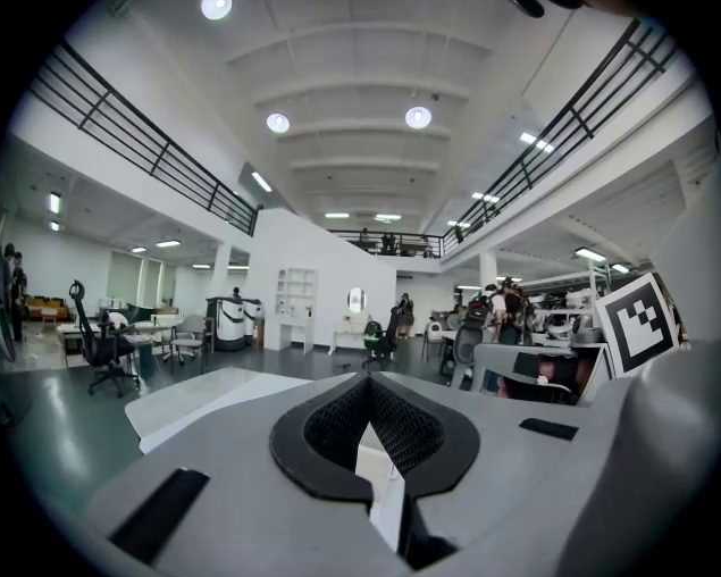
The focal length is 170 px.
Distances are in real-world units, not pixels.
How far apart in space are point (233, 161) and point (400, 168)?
16.091 ft

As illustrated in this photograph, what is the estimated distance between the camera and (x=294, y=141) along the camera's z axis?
406.6 cm

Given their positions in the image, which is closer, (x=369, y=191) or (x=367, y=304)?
(x=367, y=304)

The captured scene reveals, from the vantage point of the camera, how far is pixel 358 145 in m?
4.316

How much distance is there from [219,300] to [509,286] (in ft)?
14.928

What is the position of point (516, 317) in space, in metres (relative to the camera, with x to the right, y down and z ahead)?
(1.817, 0.342, 1.579)

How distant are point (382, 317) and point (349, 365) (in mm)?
1324

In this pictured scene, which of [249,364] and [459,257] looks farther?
[459,257]

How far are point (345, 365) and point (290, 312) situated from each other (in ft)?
5.740

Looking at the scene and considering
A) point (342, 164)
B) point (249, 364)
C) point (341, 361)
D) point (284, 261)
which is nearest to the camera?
point (249, 364)

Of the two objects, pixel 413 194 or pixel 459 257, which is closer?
pixel 459 257

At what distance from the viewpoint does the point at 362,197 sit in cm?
663.8

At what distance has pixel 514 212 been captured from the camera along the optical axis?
196.4cm

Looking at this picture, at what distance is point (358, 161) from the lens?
4.853 m

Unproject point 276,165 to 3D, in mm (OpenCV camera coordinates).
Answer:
(-2659, -3873, 4426)

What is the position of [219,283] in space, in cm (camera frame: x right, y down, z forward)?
(-300.1, -10.7, 308.9)

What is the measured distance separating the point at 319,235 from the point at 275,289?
1609 mm

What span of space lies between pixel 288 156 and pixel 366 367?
255.98 inches

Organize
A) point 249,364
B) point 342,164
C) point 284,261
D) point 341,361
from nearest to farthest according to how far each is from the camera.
point 249,364 → point 341,361 → point 284,261 → point 342,164

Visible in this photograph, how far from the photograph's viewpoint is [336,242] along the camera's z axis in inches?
152.15

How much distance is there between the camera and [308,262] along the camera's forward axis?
150.22 inches

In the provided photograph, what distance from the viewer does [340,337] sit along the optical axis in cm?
372.1

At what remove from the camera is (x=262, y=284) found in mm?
3771
